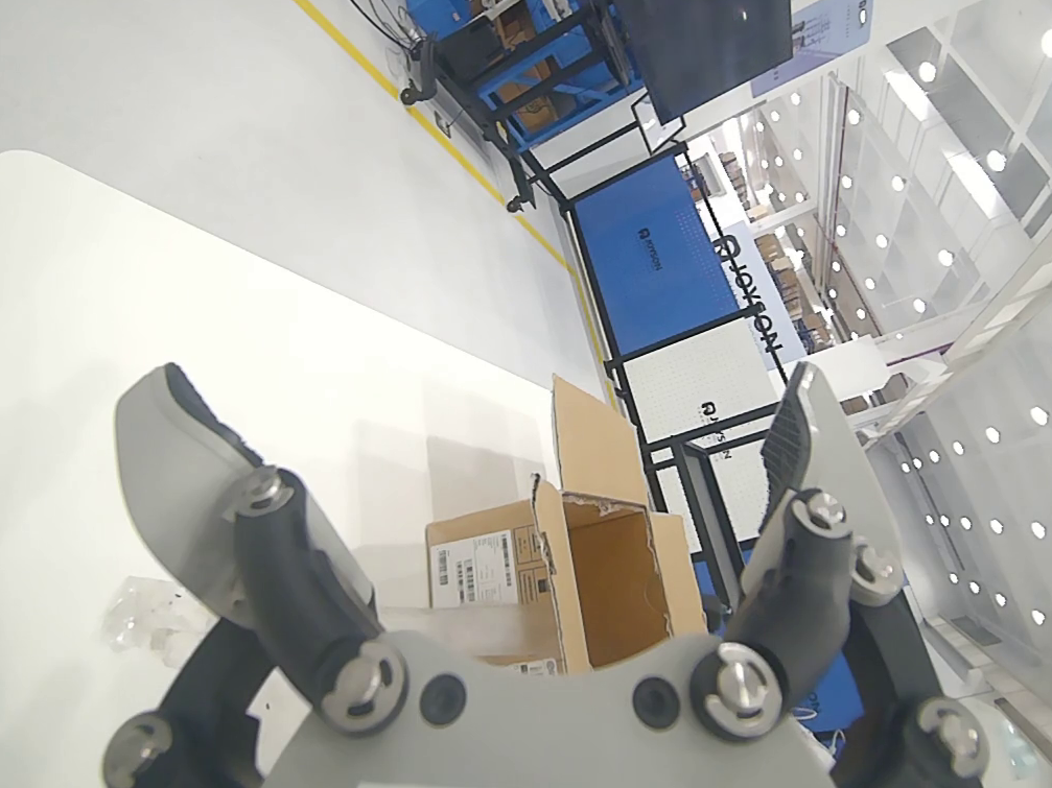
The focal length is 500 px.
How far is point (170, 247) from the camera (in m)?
0.39
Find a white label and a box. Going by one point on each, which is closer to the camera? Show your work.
White label: at (472, 570), depth: about 47.8 cm
Box: at (598, 574), depth: about 71.9 cm
Depths: 47.8 < 71.9
Closer to the camera: white label
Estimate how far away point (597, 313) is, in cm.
399.8
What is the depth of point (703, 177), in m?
3.96
